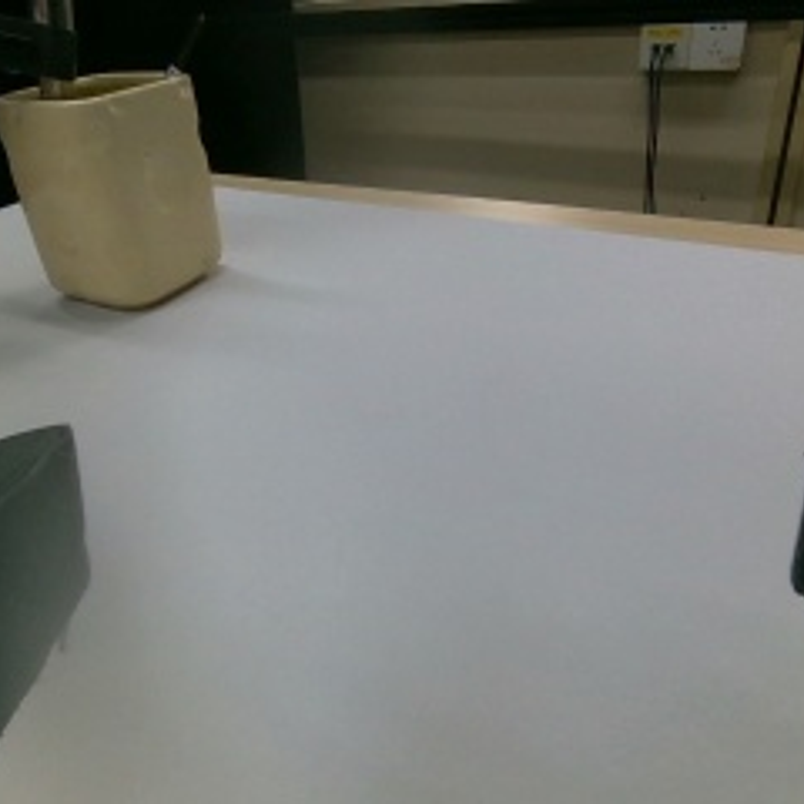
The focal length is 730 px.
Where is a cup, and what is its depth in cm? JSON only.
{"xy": [108, 159], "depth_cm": 34.7}
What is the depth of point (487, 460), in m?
0.25
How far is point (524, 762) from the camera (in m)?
0.16
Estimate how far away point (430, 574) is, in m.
0.21
